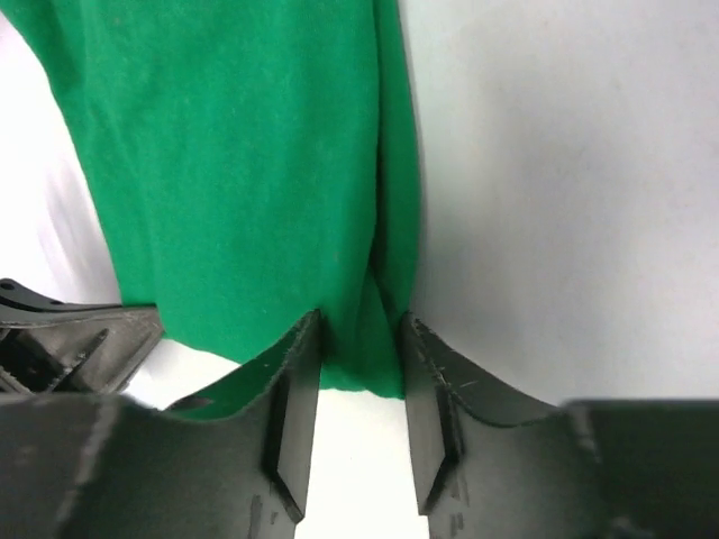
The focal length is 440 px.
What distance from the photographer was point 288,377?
94mm

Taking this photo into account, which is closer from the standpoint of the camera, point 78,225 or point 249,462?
point 249,462

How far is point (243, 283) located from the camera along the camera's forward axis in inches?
6.90

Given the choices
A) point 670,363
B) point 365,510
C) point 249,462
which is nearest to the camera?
point 249,462

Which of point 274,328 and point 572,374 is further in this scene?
point 274,328

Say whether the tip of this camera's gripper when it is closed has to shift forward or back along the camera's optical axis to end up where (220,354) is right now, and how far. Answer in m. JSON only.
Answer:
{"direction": "forward", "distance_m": 0.049}

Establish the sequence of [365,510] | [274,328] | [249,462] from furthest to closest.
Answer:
[365,510] > [274,328] > [249,462]

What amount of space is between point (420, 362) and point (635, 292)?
0.056 metres

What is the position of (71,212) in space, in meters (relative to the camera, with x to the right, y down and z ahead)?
(-0.230, -0.047, 0.341)

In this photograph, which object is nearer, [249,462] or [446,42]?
[249,462]

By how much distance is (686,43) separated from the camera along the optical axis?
9.1 cm

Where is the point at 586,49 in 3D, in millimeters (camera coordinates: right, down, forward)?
(53, -53, 103)

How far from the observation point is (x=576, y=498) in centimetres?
3.8

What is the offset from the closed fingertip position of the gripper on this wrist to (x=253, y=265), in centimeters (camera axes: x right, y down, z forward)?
(-4.2, -2.0, 2.0)

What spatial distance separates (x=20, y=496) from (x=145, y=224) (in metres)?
0.212

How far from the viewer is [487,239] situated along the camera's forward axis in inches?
5.14

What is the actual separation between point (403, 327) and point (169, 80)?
0.137m

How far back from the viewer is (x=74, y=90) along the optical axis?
219mm

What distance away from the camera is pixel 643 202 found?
0.338 ft

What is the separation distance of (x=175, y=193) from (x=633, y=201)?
174mm

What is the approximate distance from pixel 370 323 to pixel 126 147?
151 mm

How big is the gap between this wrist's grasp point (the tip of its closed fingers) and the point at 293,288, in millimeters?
28

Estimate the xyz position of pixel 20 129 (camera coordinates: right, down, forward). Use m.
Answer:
(-0.292, -0.121, 0.368)

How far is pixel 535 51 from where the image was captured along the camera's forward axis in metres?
0.110

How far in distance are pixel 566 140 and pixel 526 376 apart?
0.226 ft

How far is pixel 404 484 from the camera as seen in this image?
0.179 meters

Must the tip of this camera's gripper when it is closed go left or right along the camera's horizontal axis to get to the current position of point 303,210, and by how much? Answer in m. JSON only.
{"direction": "left", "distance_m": 0.019}
